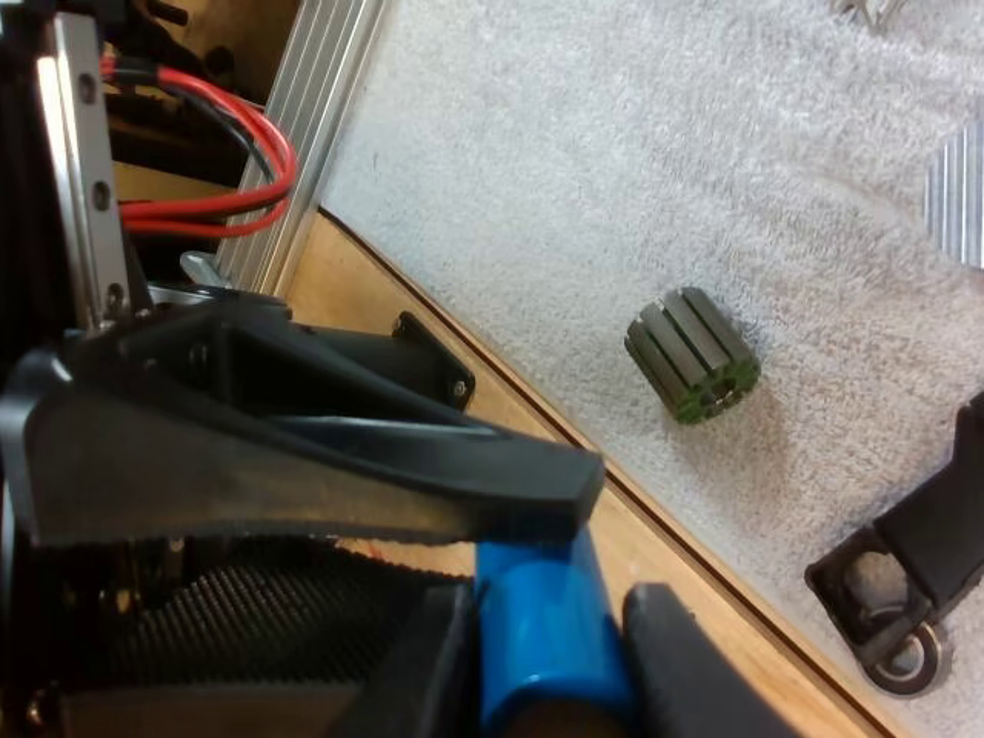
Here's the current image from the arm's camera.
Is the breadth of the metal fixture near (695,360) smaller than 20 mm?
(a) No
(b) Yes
(a)
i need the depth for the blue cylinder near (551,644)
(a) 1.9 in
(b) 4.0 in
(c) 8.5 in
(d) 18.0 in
(b)
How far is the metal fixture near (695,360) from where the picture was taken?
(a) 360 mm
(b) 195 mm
(a)
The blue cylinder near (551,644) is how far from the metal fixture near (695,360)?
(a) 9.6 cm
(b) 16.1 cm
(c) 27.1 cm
(c)
